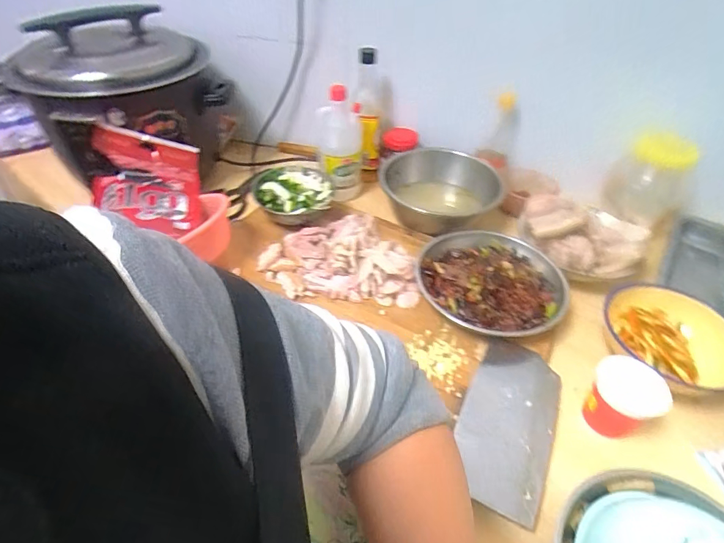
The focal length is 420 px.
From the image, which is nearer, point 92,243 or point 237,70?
point 92,243

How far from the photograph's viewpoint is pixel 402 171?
0.859 metres

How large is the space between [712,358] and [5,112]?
140.3 centimetres

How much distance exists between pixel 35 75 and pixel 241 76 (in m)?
0.489

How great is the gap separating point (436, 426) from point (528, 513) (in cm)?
23.8

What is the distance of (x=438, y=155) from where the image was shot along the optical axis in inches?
33.66

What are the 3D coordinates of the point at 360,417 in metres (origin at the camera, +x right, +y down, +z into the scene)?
(-0.001, 0.093, 0.270)

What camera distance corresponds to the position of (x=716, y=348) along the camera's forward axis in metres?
0.588

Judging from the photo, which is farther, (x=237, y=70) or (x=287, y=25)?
(x=237, y=70)

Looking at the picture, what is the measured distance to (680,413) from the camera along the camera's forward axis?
22.59 inches

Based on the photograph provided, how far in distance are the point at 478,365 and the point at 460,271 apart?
0.163m

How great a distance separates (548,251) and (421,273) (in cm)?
22.3

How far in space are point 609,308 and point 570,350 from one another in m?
0.086

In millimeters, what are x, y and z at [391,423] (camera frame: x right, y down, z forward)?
(20, 103, 286)

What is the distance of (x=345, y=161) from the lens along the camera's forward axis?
2.622 feet

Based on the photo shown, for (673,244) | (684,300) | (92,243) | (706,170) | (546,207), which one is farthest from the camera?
(706,170)

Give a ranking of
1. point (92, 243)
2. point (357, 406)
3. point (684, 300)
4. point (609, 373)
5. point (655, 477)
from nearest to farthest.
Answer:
1. point (92, 243)
2. point (357, 406)
3. point (655, 477)
4. point (609, 373)
5. point (684, 300)

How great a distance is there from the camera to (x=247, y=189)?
2.962ft

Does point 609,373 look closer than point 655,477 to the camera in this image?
No

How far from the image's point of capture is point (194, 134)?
2.824 feet

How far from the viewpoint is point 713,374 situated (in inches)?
23.12

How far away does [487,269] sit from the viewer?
0.675m

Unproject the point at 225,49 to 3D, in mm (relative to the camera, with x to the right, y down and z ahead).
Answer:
(-323, -526, 997)
